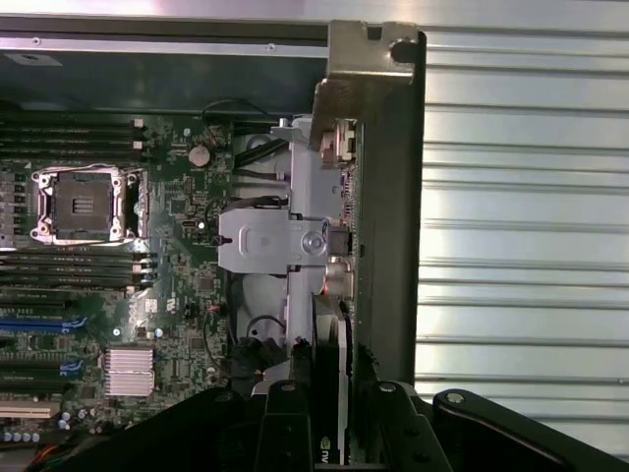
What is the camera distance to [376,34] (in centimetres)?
10.5

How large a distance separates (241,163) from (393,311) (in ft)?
0.75

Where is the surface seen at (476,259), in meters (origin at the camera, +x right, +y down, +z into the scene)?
(0.156, 0.018, 0.370)

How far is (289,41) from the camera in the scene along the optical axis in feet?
0.74

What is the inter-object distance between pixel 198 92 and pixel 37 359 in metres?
0.30

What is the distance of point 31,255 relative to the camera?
37.2 centimetres

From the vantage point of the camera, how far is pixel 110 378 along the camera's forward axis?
371mm

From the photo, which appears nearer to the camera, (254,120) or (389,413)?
(389,413)

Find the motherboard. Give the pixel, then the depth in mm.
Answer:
[176, 295], 375 mm

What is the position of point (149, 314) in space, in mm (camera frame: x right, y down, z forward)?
(-160, 72, 375)

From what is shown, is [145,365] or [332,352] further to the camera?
[145,365]

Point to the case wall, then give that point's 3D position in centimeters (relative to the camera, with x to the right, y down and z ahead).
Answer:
[389,197], at (4.4, -2.5, 22.5)

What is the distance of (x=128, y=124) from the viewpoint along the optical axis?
1.206ft

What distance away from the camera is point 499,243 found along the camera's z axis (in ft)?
1.21

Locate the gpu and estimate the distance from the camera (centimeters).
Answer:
[339,345], 12.9 centimeters

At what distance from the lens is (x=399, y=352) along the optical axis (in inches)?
8.93

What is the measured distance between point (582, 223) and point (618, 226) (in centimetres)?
3.5

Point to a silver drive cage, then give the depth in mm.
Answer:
(280, 241), 293 mm

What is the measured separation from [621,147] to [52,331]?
1.897 ft

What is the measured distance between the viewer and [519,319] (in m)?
0.37
